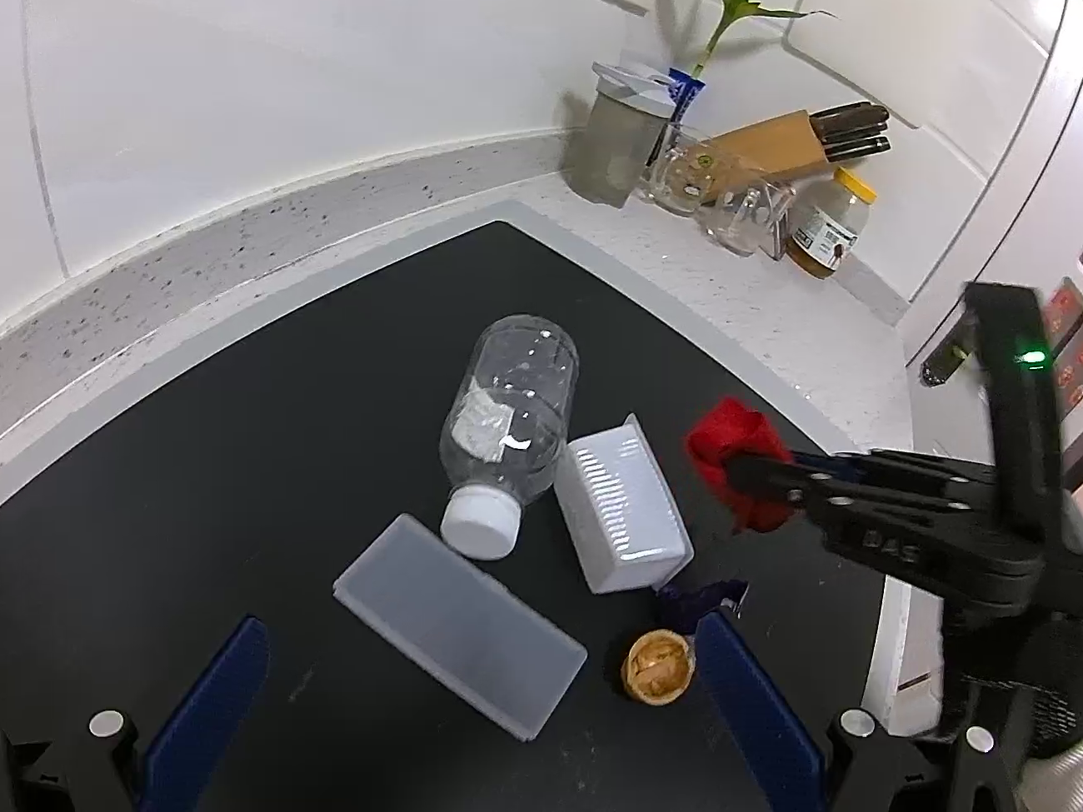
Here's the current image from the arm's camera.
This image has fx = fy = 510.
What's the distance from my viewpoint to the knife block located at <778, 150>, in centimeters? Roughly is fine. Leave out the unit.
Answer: 47
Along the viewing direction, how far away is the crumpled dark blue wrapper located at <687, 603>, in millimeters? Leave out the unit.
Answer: 217
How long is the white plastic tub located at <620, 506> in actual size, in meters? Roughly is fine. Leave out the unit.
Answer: 0.08
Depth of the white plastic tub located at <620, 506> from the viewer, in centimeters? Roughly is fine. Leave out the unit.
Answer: 22
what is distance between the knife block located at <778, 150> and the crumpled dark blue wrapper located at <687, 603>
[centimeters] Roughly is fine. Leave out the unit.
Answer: 61
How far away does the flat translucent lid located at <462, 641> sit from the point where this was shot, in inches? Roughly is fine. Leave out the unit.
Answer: 8
